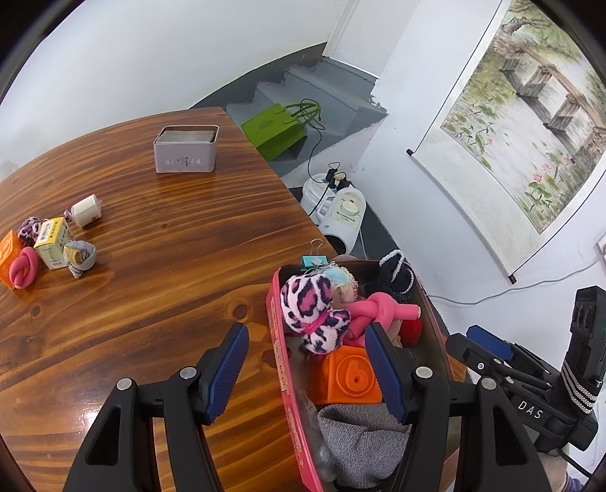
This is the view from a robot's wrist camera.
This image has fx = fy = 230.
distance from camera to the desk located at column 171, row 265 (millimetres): 246
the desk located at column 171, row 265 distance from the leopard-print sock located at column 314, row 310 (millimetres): 188
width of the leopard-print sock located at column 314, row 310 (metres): 0.042
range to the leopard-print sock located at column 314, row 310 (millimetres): 170
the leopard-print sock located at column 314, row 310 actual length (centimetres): 6.6
